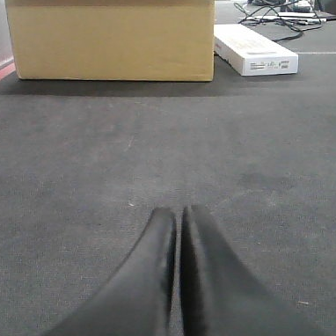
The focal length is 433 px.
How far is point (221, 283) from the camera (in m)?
0.078
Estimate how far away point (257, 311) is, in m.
0.070
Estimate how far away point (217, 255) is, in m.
0.089
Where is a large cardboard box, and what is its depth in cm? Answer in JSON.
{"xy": [110, 21], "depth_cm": 92.4}
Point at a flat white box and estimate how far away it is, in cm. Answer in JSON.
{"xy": [254, 50], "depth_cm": 108.8}
